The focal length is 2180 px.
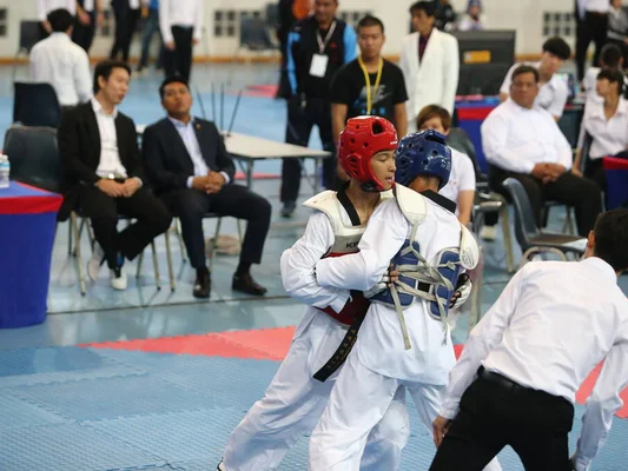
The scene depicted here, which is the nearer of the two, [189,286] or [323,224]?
[323,224]

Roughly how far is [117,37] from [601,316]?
28809mm

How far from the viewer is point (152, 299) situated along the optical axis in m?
14.0

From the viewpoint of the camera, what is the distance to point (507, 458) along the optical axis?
9.46 m

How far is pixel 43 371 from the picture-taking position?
11393mm

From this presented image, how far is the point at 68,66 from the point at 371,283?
41.4ft

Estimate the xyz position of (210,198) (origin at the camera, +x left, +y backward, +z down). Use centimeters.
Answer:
(69, -1447, -25)

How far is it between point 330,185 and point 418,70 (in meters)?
1.20

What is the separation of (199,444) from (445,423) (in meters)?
3.10

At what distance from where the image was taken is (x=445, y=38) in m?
17.7

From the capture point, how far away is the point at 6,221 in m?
12.6

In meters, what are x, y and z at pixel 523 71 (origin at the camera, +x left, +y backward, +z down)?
(-1.54, -16.02, -1.21)

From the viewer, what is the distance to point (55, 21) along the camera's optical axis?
1939 cm

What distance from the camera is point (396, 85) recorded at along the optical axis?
16226 millimetres

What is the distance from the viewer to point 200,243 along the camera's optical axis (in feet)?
46.1

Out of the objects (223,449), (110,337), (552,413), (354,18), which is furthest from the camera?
(354,18)

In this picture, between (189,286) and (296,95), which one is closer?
(189,286)

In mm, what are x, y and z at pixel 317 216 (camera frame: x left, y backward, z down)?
(-12, -7213, -64)

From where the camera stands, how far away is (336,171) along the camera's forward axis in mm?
16976

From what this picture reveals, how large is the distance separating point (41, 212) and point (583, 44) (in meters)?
20.4

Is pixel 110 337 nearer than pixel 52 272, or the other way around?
pixel 110 337

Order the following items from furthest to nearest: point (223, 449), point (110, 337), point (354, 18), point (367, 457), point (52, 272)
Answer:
point (354, 18) → point (52, 272) → point (110, 337) → point (223, 449) → point (367, 457)

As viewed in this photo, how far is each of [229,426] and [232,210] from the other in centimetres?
462
